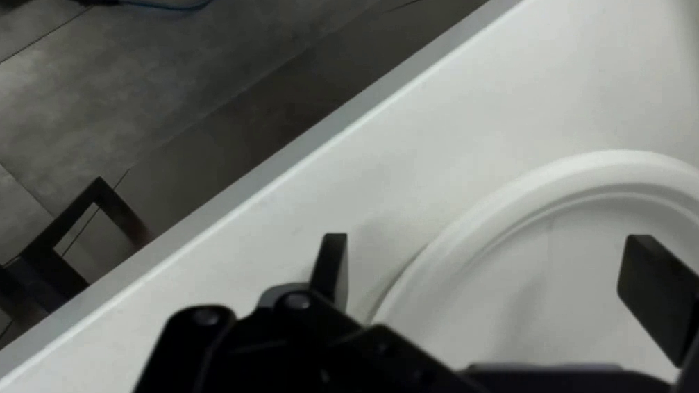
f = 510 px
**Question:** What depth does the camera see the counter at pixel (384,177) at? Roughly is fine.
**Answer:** 0.18 meters from the camera.

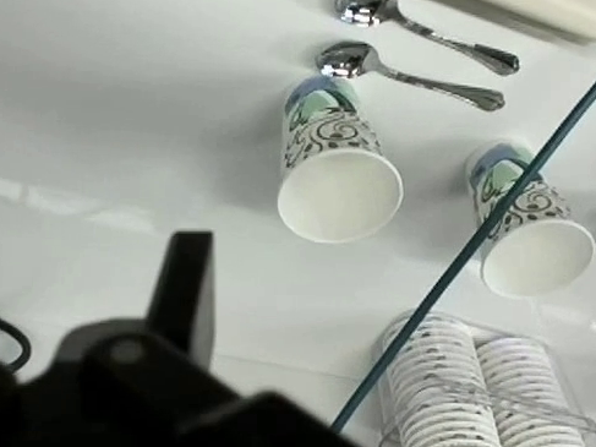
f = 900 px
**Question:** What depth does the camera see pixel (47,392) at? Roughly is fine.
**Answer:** 0.12 meters from the camera.

